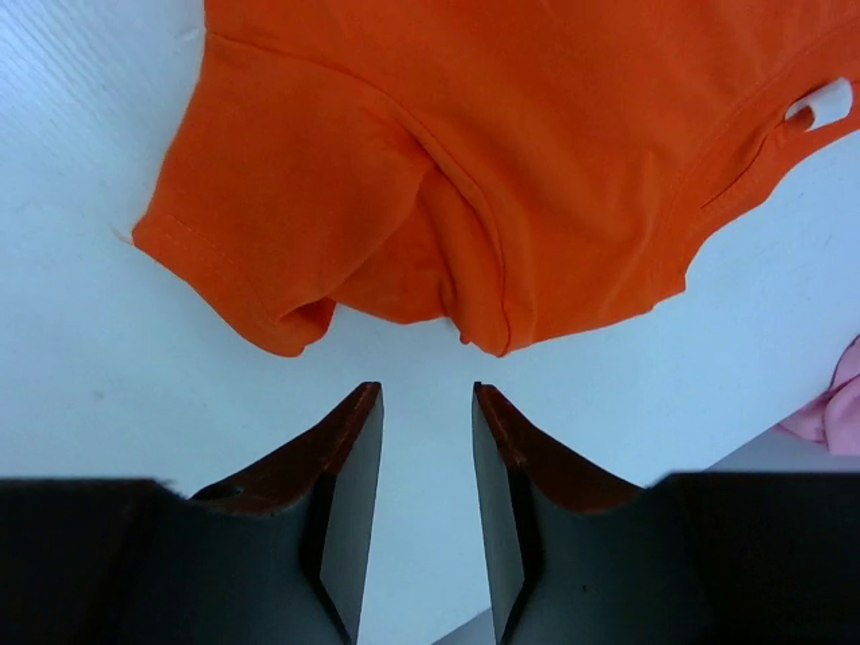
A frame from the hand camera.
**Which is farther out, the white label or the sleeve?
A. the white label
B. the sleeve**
A.

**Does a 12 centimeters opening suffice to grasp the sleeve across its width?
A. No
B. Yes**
B.

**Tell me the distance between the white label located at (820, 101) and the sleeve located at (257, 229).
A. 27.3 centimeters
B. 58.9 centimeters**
A.

